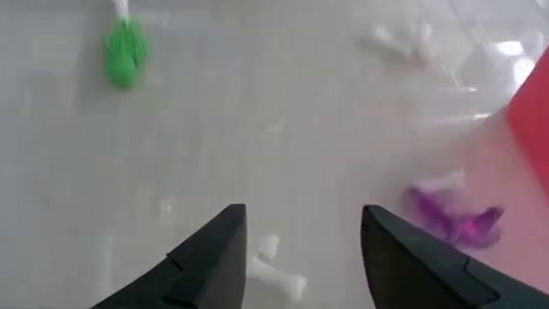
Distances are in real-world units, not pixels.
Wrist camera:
Operator: how far away is pixel 453,240 from pixel 470,165
Robot: 41 millimetres
Operator: What depth would a depth sensor at the camera report for pixel 453,240?
Robot: 161 millimetres
Operator: how far past pixel 125,113 is pixel 424,43, depth-wise
Robot: 47 millimetres
Operator: what is distance of pixel 317,250 to the camera
Robot: 152 millimetres
